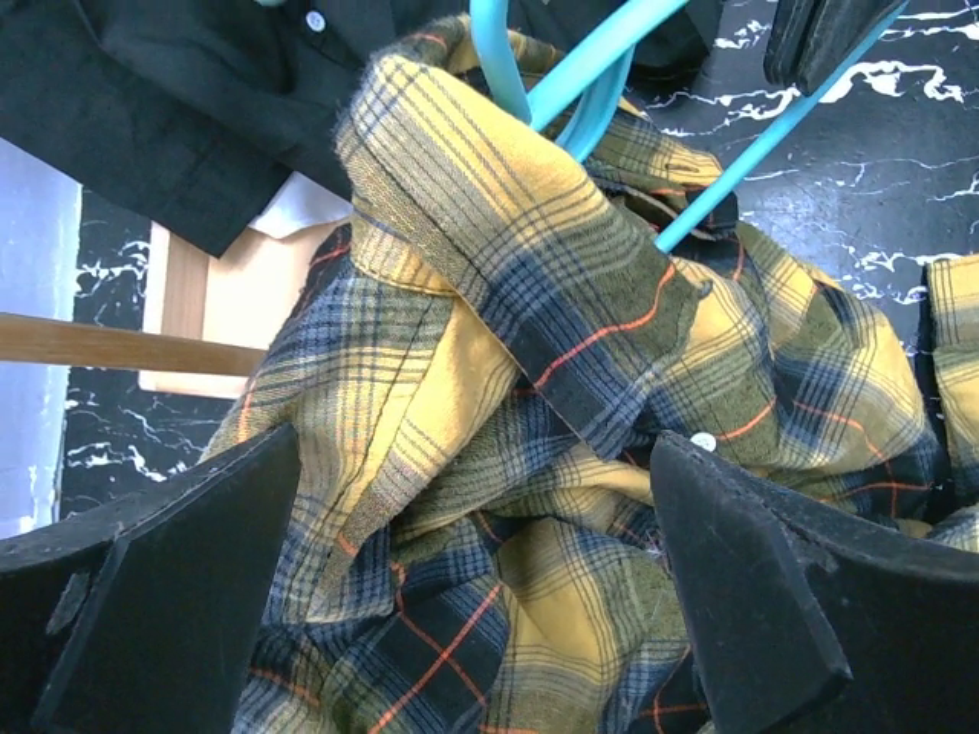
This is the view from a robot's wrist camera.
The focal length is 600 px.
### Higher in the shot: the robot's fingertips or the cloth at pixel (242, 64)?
The cloth at pixel (242, 64)

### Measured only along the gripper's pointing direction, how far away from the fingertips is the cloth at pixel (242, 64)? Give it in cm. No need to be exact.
29 centimetres

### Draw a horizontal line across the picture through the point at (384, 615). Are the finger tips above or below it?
Above

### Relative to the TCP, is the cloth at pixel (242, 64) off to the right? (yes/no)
No

